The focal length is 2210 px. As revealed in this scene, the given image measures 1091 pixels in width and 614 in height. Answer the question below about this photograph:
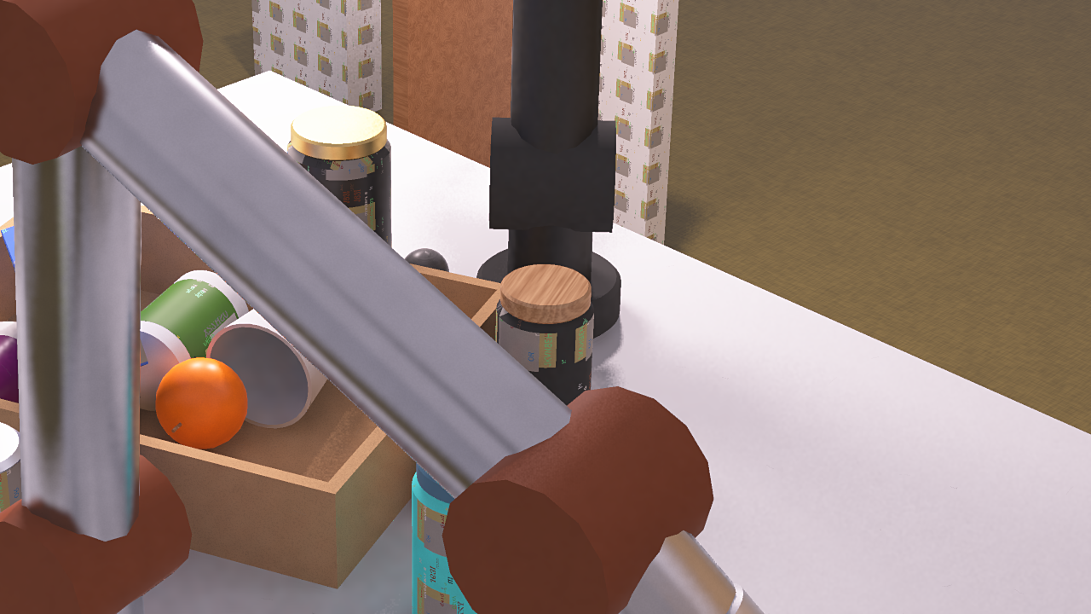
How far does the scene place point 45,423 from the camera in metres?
1.179

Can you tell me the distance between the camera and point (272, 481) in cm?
142.1

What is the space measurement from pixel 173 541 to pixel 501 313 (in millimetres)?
380

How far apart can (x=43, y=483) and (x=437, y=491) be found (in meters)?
0.241

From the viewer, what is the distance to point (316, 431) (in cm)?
160.2

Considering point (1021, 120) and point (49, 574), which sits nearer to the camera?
point (49, 574)

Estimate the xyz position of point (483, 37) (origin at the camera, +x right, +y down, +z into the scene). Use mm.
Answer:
(-93, -407, 3327)

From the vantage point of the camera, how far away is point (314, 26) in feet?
13.002

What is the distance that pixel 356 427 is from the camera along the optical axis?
1607 mm

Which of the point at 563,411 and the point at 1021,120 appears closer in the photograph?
the point at 563,411

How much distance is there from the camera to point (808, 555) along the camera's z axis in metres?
1.489

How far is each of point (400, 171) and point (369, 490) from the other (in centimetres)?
57.8

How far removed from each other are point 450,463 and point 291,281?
0.113 m

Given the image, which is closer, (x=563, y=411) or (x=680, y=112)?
(x=563, y=411)

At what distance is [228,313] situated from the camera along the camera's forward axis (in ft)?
5.403

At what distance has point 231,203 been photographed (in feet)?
3.350

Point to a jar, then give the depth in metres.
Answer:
[549, 327], 1.554 metres

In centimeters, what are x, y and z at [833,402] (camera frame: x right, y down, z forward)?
(21.7, 7.2, 166.2)
